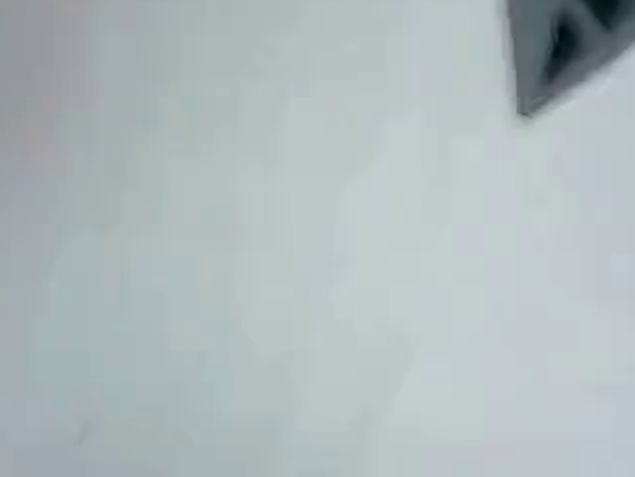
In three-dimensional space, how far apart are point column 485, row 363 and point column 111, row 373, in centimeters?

They're about 11.8 centimeters apart.

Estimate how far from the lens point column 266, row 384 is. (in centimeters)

Approximately 28.8 centimeters.

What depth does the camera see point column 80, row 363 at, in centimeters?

Point column 80, row 363 sits about 27.8 centimeters away.

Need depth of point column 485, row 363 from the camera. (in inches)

Somewhere near 11.6 inches.

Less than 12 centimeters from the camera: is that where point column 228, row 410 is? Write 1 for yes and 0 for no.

0

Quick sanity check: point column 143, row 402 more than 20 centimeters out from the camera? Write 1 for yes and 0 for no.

1

